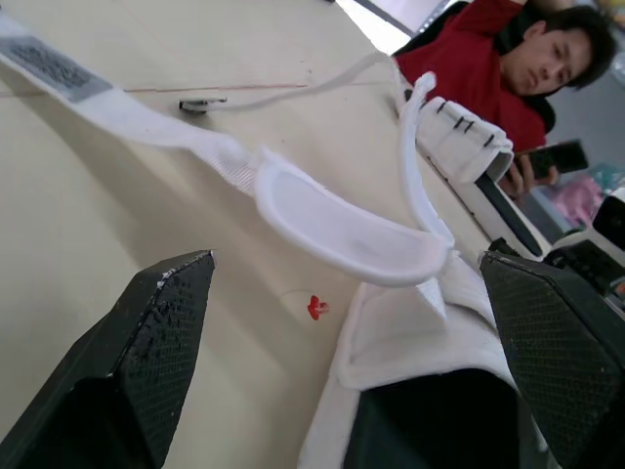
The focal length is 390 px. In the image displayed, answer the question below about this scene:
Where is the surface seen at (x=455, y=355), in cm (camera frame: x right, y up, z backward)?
(4.3, -3.6, -11.6)

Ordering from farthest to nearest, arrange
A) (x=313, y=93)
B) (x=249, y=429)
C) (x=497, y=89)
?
(x=497, y=89) → (x=313, y=93) → (x=249, y=429)

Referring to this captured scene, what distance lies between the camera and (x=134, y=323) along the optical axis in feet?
0.207

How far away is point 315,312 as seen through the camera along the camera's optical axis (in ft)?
0.562

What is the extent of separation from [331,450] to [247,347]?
0.043m

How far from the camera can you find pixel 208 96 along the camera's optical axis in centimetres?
21.6

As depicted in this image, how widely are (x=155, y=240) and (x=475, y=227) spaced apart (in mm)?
368

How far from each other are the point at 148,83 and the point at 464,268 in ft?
0.546

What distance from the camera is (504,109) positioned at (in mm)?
951

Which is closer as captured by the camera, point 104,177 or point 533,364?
point 533,364

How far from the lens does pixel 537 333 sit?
0.248 ft

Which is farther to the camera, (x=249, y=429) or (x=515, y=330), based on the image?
(x=249, y=429)

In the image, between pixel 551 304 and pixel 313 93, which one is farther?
pixel 313 93

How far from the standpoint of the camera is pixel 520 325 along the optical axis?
8.2cm

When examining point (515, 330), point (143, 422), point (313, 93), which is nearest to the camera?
point (143, 422)

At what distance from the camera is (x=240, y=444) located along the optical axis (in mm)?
114

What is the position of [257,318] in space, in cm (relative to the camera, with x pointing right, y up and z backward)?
(-2.2, -3.1, -14.7)

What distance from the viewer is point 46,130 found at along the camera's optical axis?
132 millimetres

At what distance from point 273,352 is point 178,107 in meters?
0.128

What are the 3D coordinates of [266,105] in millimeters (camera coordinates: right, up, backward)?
(-32, 87, -257)

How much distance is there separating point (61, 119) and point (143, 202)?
0.042 meters

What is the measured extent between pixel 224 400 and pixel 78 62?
0.149 m

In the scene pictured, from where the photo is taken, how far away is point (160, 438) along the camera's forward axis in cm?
6.7
